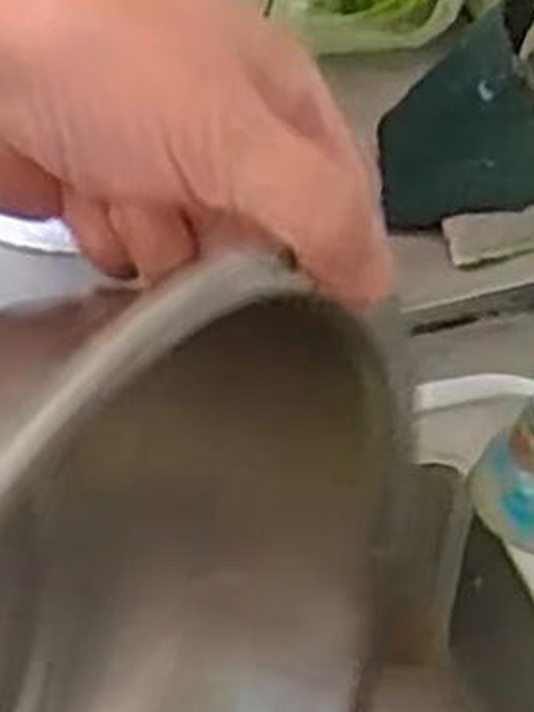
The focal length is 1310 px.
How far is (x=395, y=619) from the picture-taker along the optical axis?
75.0cm

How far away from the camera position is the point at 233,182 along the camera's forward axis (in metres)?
0.284

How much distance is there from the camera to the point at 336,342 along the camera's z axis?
0.355 meters

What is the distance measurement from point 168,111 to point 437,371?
377mm

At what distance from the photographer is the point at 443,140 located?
0.681 m

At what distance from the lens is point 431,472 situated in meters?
0.607

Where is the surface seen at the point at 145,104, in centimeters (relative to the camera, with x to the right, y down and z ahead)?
(-2.5, -5.2, 27.7)

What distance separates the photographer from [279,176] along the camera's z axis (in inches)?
11.30

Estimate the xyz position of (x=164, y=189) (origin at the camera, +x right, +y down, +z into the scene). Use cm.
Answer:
(-2.2, -3.6, 28.9)

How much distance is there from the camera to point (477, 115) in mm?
680

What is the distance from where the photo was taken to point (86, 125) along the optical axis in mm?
282

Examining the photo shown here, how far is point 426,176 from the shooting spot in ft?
2.224

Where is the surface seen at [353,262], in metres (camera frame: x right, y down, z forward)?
(0.020, -0.021, 0.294)

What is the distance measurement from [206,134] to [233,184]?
0.040 feet

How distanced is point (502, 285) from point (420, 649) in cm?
22.7
